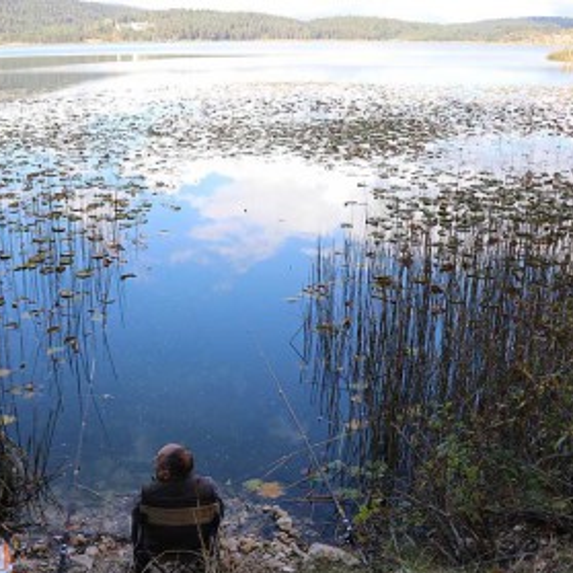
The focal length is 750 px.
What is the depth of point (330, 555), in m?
4.309
